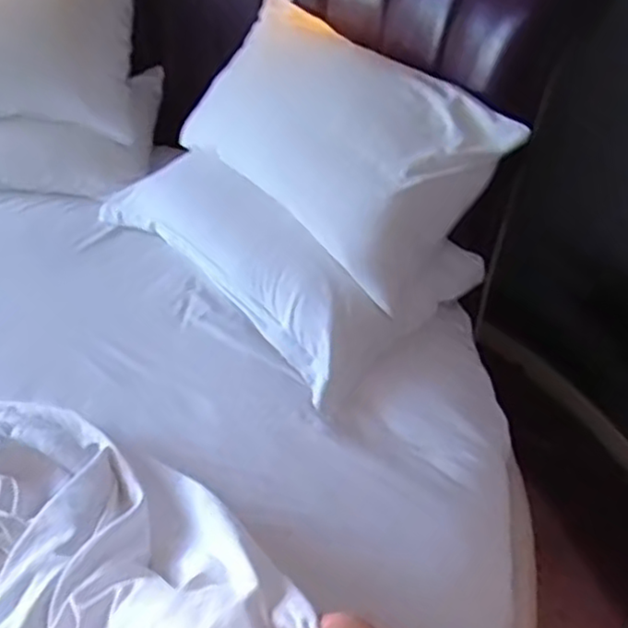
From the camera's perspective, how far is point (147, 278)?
1.528m

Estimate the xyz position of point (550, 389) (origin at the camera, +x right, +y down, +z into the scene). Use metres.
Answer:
(0.693, 0.221, 1.981)

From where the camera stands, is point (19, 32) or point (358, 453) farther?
point (19, 32)

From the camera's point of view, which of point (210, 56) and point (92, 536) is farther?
point (210, 56)

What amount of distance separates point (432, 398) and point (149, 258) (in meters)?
0.721

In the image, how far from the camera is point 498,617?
0.981 m

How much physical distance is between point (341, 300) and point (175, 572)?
1.957ft

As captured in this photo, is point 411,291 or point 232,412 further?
point 411,291

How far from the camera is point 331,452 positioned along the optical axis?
1.161 m

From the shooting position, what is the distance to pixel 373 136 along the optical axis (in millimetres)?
1238

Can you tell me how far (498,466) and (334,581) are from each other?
390mm

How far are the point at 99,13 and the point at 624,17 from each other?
3.668ft

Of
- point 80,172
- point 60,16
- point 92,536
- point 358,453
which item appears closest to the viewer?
point 92,536

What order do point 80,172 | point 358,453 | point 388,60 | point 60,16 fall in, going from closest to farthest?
point 358,453 < point 388,60 < point 60,16 < point 80,172

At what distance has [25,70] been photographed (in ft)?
5.161

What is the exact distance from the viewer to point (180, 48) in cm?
175.4

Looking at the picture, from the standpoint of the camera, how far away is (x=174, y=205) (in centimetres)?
156.2

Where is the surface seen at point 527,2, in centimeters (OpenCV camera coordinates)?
(39.2, -57.1, 124.9)

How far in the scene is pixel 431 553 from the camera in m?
1.033

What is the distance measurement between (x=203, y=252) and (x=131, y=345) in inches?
9.78

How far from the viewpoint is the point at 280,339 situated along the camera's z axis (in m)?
1.333

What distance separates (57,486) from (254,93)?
2.910ft

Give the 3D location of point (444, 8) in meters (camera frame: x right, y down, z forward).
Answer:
(0.242, -0.564, 1.264)
